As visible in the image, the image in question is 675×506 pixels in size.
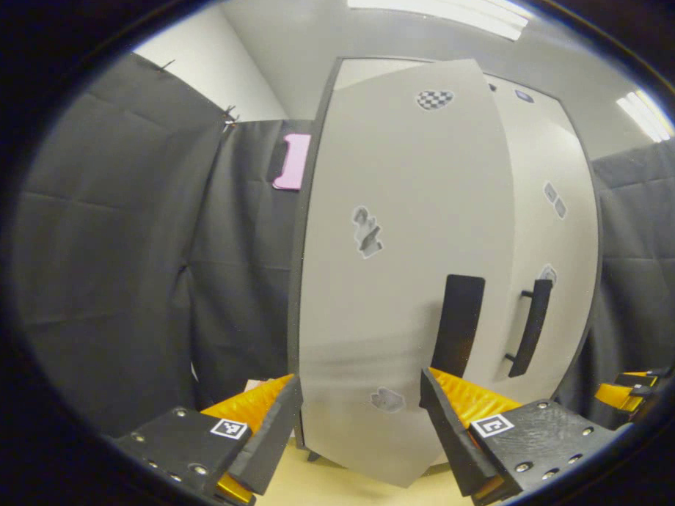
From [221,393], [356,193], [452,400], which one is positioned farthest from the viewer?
[221,393]

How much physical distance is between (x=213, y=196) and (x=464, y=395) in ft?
3.932

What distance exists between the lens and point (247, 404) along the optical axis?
0.089 m

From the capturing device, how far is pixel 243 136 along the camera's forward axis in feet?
3.433

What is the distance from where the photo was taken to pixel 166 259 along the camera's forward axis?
0.807 meters

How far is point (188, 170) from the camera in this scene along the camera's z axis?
871 mm

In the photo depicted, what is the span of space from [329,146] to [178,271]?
3.063ft

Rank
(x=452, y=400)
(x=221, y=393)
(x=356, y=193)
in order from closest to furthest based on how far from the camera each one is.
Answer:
(x=452, y=400) < (x=356, y=193) < (x=221, y=393)

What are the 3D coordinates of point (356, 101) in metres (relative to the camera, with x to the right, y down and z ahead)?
(0.026, -0.284, 0.309)

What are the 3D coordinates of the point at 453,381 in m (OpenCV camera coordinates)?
(0.066, 0.086, 0.105)

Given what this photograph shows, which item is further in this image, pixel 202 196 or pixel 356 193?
pixel 202 196

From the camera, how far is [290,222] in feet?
3.287

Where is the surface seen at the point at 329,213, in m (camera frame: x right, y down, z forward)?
(-0.011, -0.061, 0.317)

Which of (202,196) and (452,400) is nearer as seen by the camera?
(452,400)

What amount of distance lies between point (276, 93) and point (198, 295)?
2.581 m

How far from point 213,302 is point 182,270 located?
0.732 feet

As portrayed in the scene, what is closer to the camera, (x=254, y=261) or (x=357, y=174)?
(x=357, y=174)

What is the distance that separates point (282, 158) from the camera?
3.384 ft

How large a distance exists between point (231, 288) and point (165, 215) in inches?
18.71

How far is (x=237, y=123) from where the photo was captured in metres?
1.059

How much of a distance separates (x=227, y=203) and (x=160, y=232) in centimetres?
36.1

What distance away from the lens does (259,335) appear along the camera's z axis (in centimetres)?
94.4

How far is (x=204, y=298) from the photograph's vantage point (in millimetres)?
939
